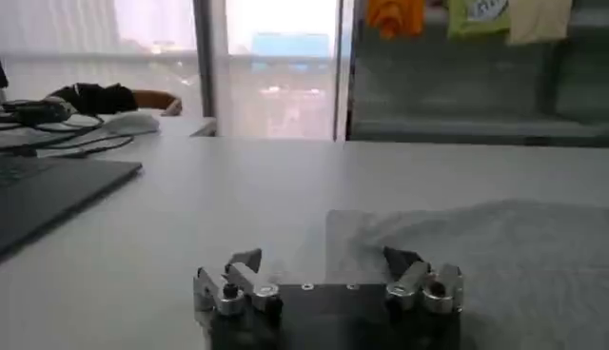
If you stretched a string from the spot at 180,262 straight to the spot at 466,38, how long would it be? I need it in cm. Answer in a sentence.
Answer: The actual distance between the spot at 180,262 and the spot at 466,38 is close to 112 centimetres.
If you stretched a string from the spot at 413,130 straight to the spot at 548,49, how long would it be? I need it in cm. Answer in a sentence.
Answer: The actual distance between the spot at 413,130 and the spot at 548,49 is close to 81 centimetres.
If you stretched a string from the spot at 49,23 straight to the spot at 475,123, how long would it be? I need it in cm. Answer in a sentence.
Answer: The actual distance between the spot at 49,23 and the spot at 475,123 is close to 211 centimetres.
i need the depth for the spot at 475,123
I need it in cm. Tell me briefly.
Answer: The spot at 475,123 is at a depth of 113 centimetres.
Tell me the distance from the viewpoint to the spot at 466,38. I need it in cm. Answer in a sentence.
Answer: The camera's distance to the spot at 466,38 comes out to 102 centimetres.
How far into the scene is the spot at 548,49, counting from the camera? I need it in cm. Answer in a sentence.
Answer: Measured from the camera, the spot at 548,49 is 135 centimetres away.
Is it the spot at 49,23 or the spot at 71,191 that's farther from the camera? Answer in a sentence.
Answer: Seen from the camera, of the spot at 49,23 and the spot at 71,191 the further one is the spot at 49,23.
